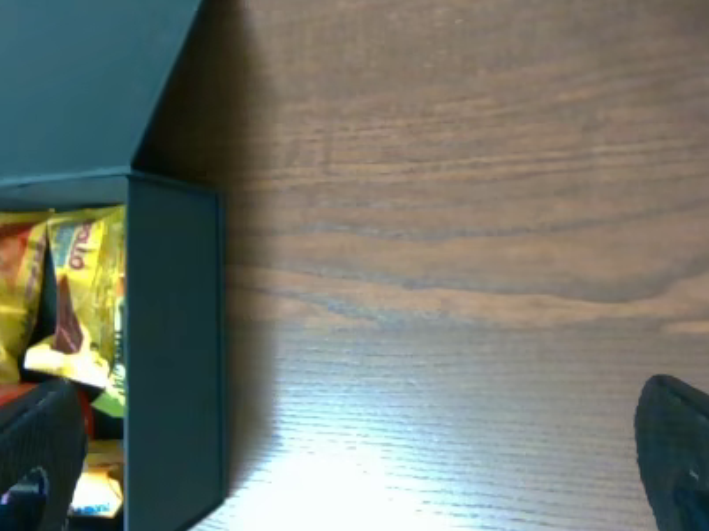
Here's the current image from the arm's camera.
1. Which way is the yellow Apollo packet at (x=0, y=239) from the fingertips, left or right, and how far? Roughly is fine.
9 in left
2. How far forward along the gripper's pointing direction does the yellow Apollo packet at (x=0, y=239) sit relative to the gripper's fingertips? Roughly is fine.
approximately 10 in
